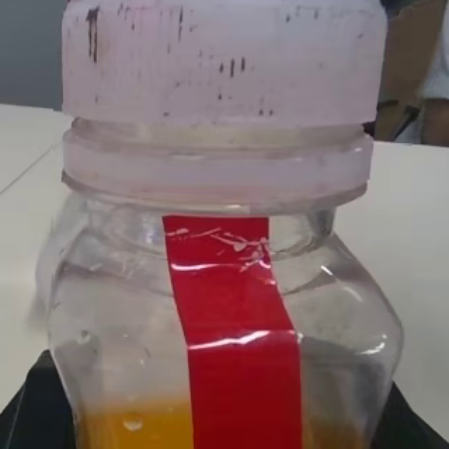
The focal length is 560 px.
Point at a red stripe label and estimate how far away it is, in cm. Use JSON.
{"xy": [242, 337], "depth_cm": 5.9}
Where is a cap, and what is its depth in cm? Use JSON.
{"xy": [222, 56], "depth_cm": 5.9}
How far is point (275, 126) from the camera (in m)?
0.061
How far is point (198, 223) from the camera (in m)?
0.064
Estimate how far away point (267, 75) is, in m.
0.059
